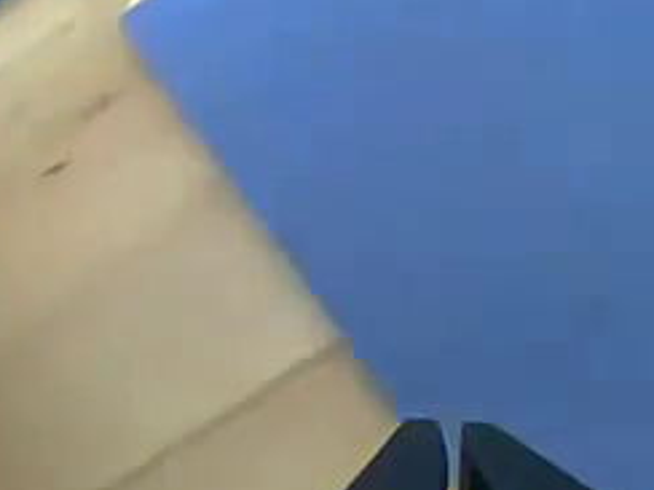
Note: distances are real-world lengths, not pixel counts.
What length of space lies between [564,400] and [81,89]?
117mm

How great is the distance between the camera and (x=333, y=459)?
0.174 meters

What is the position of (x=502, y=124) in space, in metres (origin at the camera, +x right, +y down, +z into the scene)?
(0.035, -0.024, 0.173)

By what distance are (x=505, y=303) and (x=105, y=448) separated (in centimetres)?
8.8

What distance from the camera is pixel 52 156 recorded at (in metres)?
0.185

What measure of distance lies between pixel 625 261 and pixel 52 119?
121mm

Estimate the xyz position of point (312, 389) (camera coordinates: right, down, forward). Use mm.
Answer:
(-3, 30, 175)

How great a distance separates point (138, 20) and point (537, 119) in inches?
3.30

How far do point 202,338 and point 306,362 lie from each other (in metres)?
0.022

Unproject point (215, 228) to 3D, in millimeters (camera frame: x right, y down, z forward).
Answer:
(-23, -3, 180)

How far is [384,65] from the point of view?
17.7 cm

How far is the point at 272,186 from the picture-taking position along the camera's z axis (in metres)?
0.178

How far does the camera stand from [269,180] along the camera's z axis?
0.178 meters

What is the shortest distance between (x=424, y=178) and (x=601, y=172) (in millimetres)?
35

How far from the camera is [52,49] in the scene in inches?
7.33

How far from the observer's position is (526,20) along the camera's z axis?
173mm

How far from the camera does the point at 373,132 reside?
17.6 cm

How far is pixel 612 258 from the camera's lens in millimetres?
168
